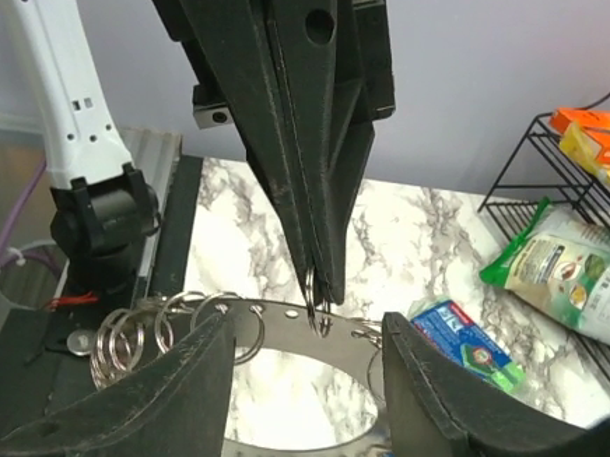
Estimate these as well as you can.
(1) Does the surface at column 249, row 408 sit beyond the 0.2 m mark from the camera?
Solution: Yes.
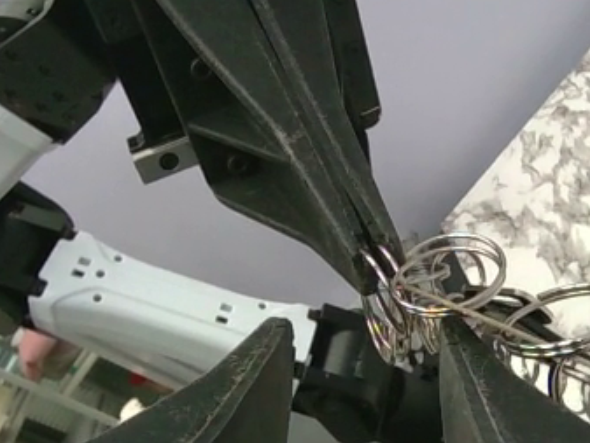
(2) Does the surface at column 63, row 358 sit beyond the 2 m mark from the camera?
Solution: Yes.
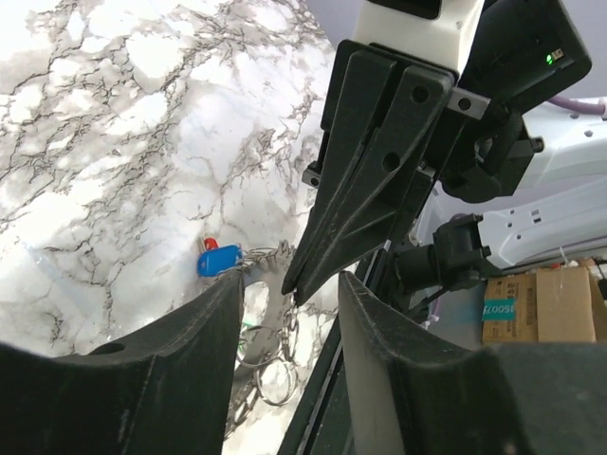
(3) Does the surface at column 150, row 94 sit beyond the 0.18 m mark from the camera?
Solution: Yes.
